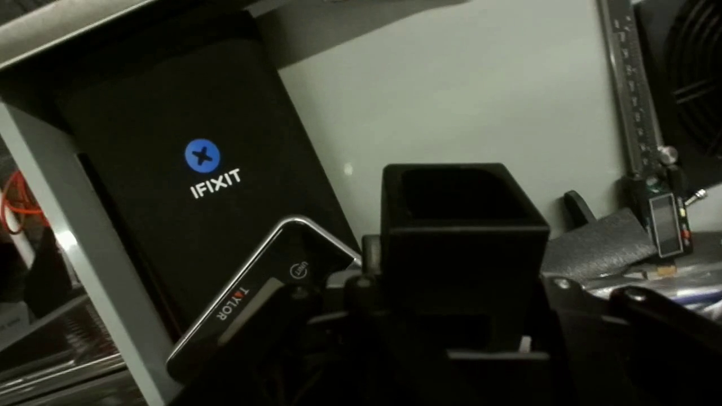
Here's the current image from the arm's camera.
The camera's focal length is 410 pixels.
For this image, determine the depth of the black IFIXIT case at x=170, y=113. Measure in centimeters. No need to be exact. Answer: 25
For this image, determine the depth of the caliper at x=632, y=96. Measure in centimeters. No need to be exact. Answer: 26
For this image, determine the depth of the spot at x=23, y=107. Measure in centimeters. No need to be exact. Answer: 24
For this image, determine the depth of the spot at x=308, y=226. Measure in centimeters. No need to be exact. Answer: 26
For this image, determine the depth of the Taylor scale at x=304, y=248. Measure in centimeters. No need to be exact. Answer: 26
For this image, determine the depth of the spot at x=701, y=50. Measure in centimeters. No need to be exact. Answer: 25
closest to cam between the spot at x=264, y=389 and the spot at x=337, y=198? Answer: spot at x=264, y=389
